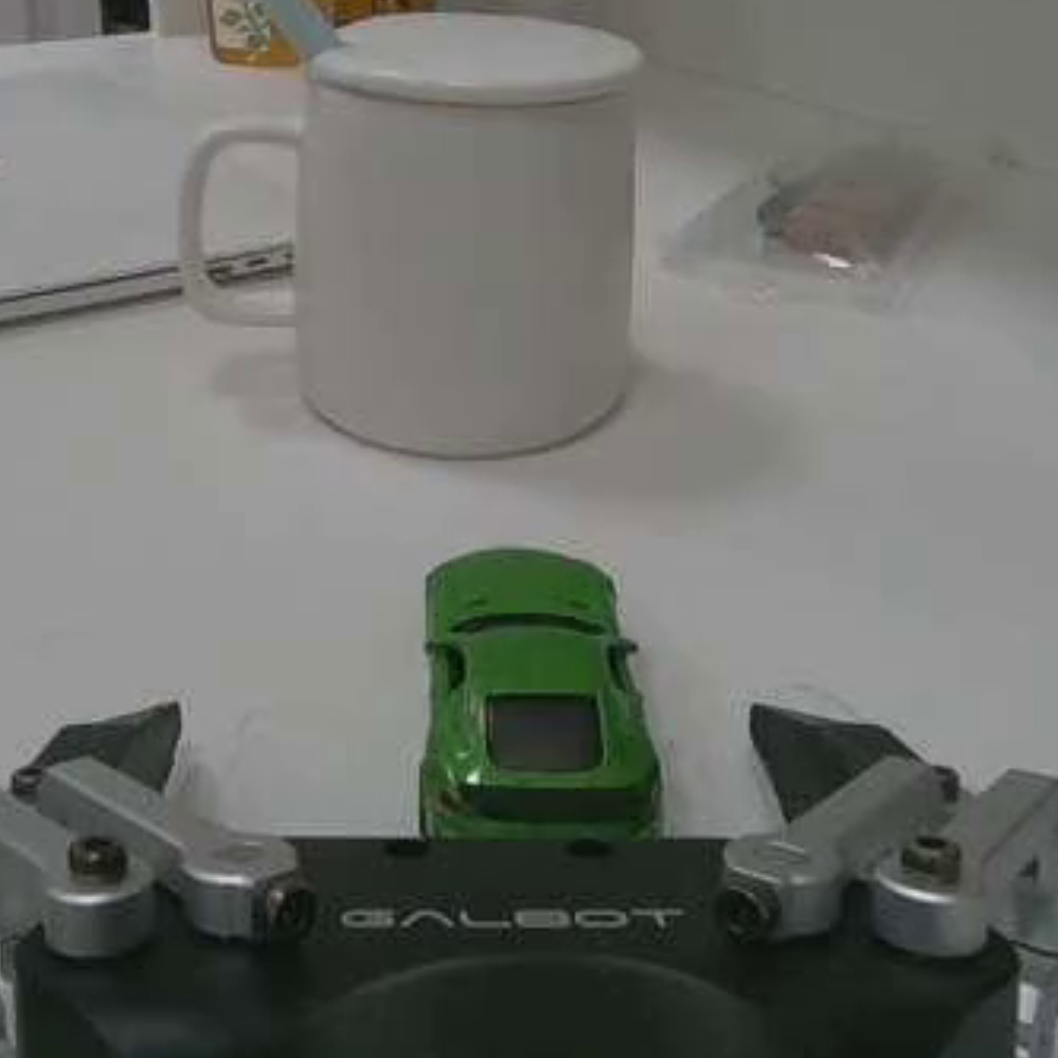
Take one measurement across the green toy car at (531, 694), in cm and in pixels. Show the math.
Real span ≈ 3.4 cm
Endpoints: (433, 694), (637, 694)
Span in the image = 637 - 433 = 204 px
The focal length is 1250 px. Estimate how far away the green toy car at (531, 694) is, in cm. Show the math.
Depth = focal length × real span / span in the image = 1250 × 3.4 / 204 = 20.8 cm
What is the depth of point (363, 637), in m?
0.25
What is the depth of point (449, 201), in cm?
28.8
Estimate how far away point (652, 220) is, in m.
0.49
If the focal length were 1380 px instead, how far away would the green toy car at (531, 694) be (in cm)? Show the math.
Depth = focal length × real span / span in the image = 1380 × 3.4 / 204 = 23.0 cm
